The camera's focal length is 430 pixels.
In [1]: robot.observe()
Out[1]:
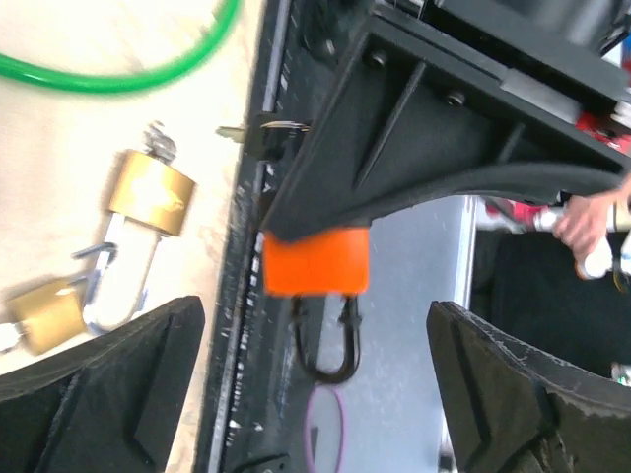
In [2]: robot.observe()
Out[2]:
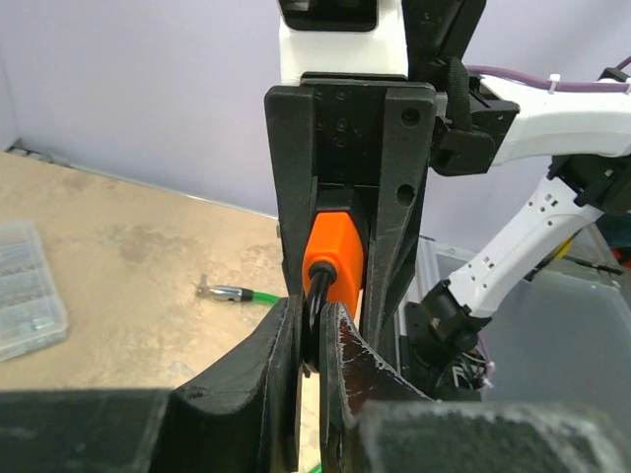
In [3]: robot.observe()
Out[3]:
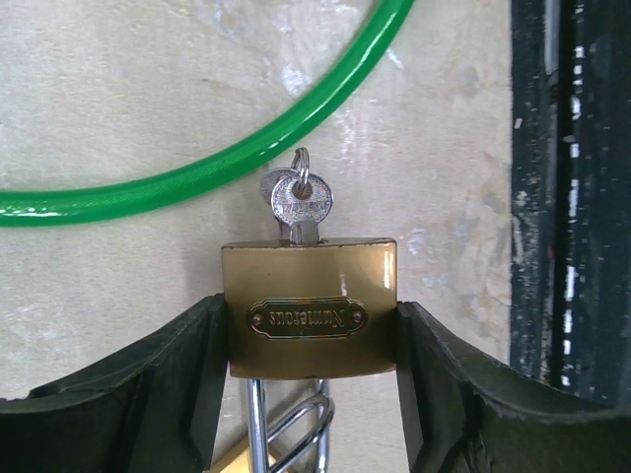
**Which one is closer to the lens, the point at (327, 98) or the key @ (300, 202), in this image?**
the key @ (300, 202)

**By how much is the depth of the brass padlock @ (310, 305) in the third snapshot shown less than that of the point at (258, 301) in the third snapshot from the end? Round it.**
0.27 m

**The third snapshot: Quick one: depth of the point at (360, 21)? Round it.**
about 0.17 m

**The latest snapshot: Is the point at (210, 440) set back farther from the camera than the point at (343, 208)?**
nope

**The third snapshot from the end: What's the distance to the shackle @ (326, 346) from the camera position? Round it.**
about 0.48 m

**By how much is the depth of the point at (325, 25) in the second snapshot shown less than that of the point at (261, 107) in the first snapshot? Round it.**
0.22 m

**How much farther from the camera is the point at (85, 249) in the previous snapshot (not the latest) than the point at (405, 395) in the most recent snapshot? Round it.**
0.54 m

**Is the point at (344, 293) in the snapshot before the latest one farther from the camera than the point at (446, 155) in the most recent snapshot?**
nope

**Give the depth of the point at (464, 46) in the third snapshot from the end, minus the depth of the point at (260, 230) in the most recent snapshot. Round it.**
-0.04 m

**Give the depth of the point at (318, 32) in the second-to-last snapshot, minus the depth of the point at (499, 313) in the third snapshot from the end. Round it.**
-0.75 m

